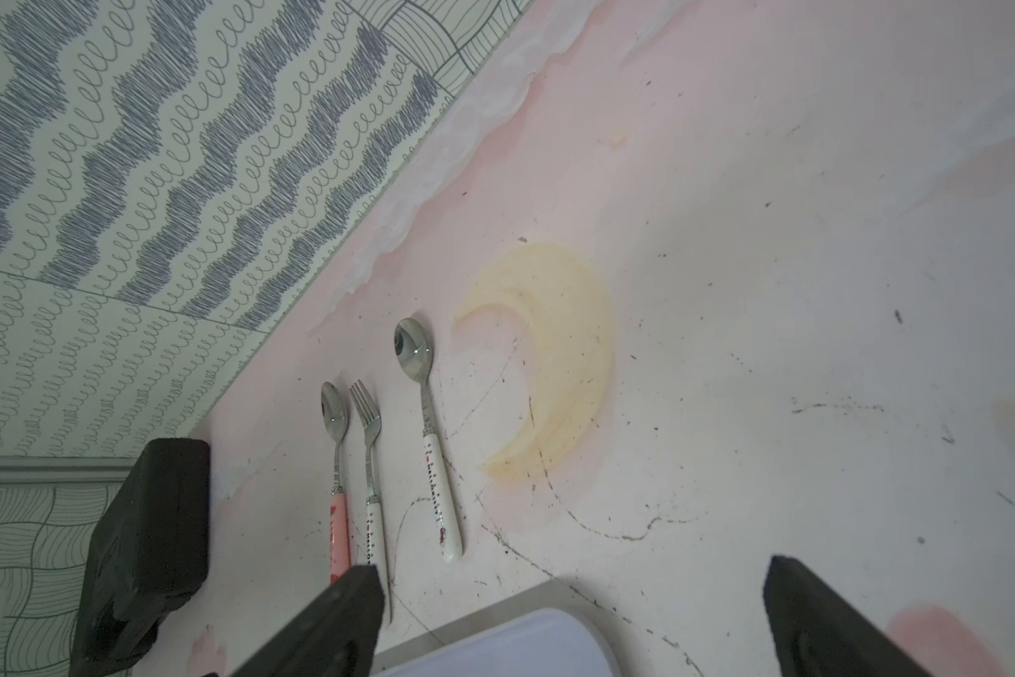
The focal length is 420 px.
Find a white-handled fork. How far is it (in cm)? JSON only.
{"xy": [371, 421], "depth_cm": 36.7}
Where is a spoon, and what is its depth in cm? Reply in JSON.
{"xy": [413, 348], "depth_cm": 33.2}
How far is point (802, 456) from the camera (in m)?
0.174
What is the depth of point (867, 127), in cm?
18.8
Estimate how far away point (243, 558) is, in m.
0.457
